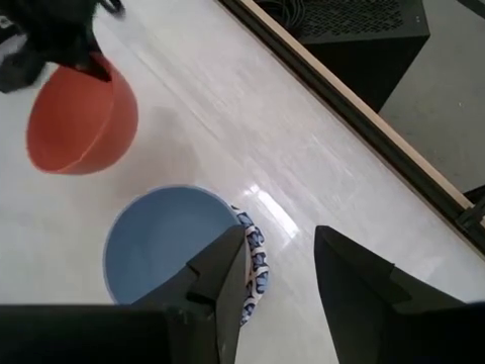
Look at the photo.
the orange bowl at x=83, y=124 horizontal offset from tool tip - Left by 0.237 m
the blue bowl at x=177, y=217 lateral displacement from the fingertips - Left by 0.094 m
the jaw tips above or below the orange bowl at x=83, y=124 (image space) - Below
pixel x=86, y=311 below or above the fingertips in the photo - Below
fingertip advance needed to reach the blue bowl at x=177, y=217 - 0.258 m
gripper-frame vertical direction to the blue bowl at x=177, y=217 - Down
